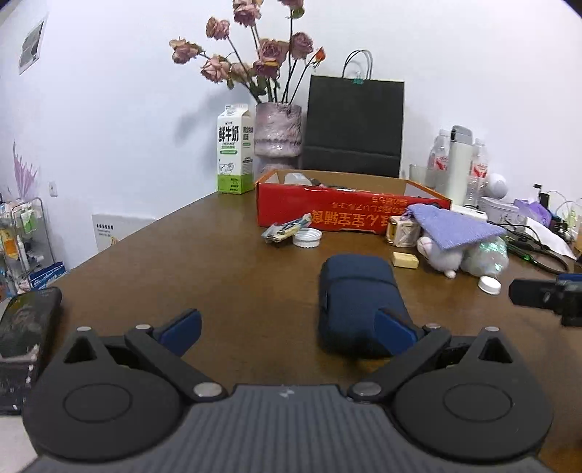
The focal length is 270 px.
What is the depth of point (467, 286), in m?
0.274
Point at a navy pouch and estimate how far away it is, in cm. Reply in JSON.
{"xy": [358, 295], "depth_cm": 20.2}
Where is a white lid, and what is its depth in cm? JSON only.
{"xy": [307, 238], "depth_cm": 36.0}
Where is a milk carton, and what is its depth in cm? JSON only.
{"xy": [235, 149], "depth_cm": 63.3}
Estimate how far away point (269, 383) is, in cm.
15.8
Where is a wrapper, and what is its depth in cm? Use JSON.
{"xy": [287, 227], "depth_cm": 36.3}
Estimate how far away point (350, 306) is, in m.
0.192
